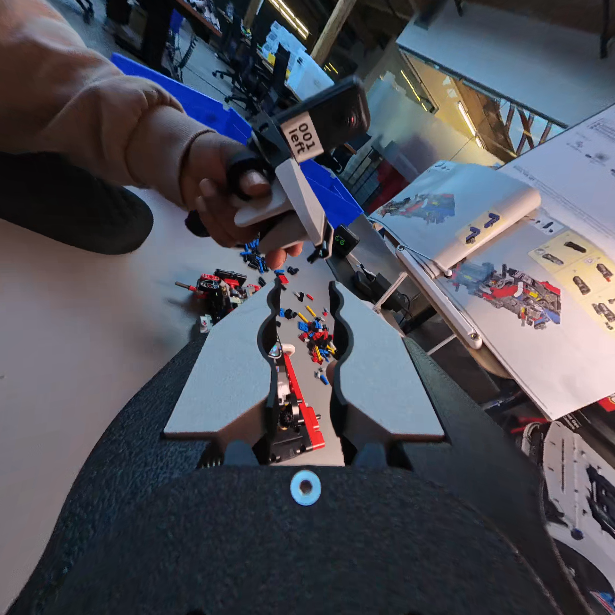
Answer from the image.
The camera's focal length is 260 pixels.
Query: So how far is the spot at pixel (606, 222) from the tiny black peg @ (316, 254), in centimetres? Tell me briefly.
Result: Looks like 49.0cm.
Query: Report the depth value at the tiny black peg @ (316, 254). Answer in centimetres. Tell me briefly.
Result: 16.4cm.
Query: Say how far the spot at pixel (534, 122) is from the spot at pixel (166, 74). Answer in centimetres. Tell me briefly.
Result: Roughly 484.4cm.
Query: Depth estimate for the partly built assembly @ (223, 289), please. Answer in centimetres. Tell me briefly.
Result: About 31.2cm.
